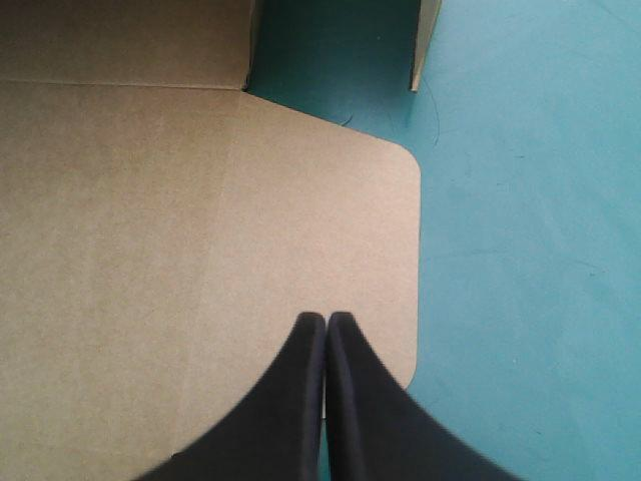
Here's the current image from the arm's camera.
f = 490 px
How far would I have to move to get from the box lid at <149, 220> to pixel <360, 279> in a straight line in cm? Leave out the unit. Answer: 10.7
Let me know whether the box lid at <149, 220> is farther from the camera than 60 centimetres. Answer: nope
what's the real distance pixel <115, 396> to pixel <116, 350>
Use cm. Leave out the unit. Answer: 1.9
